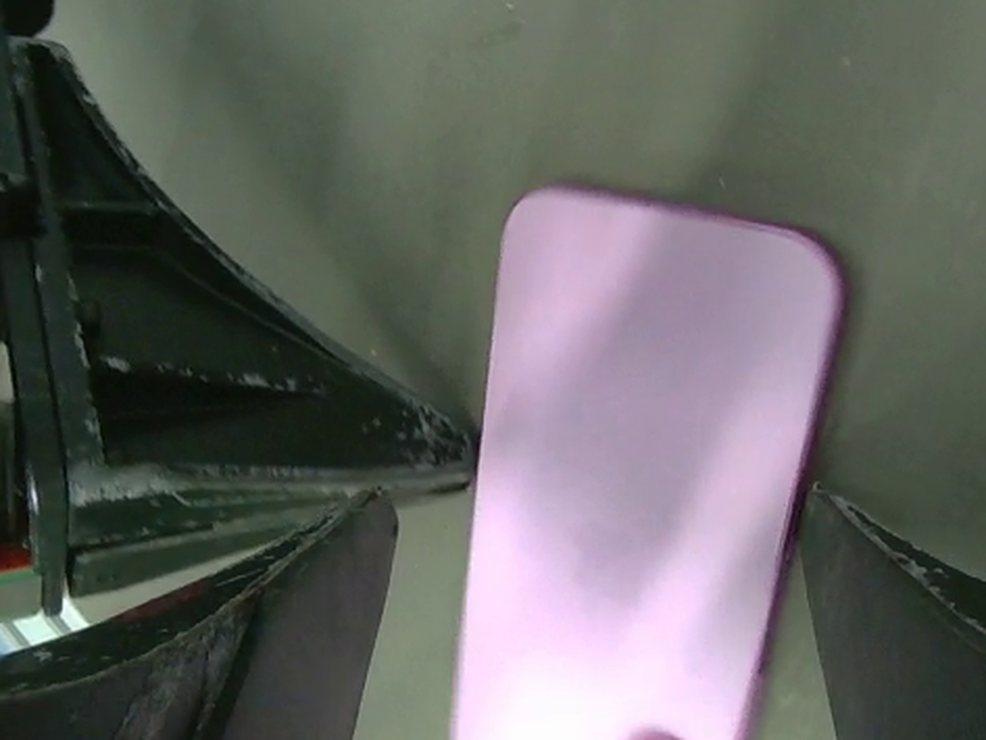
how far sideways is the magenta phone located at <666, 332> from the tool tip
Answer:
Around 13 mm right.
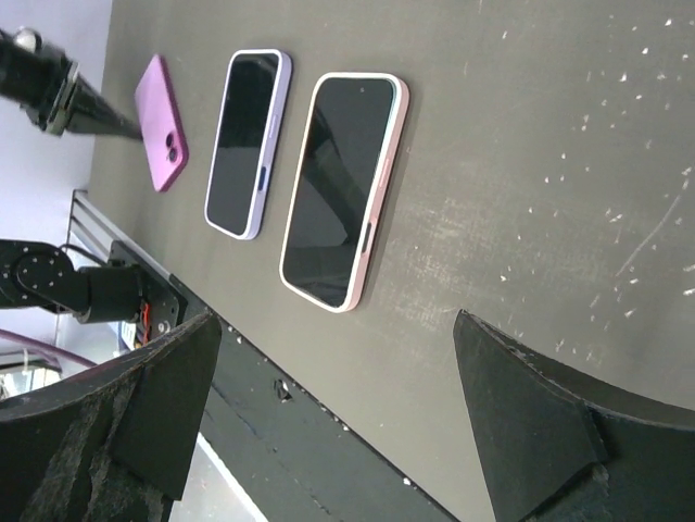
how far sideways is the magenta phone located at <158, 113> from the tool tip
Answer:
Around 205 mm left.
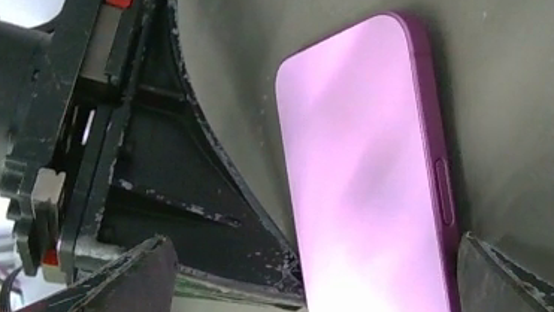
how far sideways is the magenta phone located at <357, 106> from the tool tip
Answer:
Around 12 mm right.
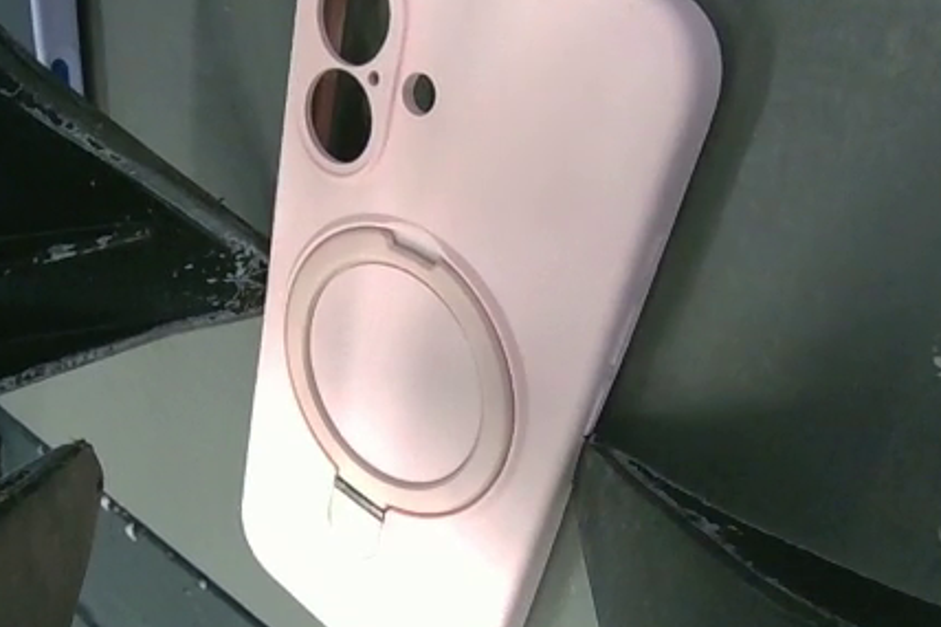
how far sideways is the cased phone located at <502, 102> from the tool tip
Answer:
Around 26 mm right.
